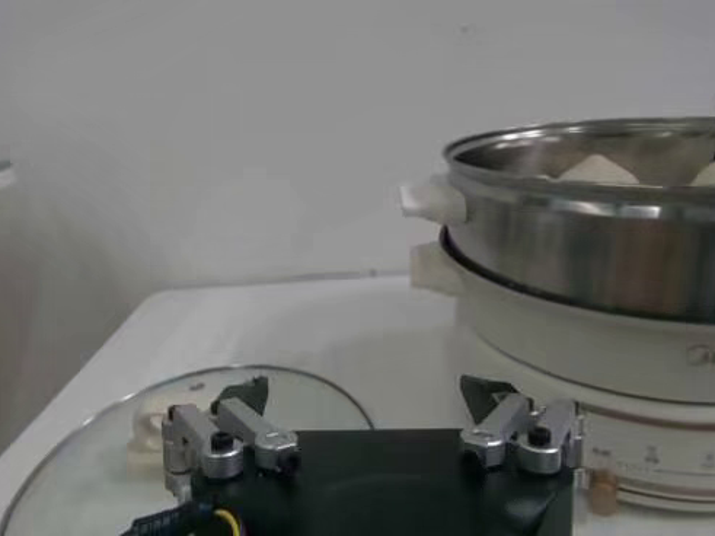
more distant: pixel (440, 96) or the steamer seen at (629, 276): pixel (440, 96)
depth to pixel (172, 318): 0.631 meters
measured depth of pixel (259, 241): 0.697 meters
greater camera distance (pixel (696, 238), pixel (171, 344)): pixel (171, 344)
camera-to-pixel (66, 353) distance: 0.757 meters
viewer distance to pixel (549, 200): 0.272 meters
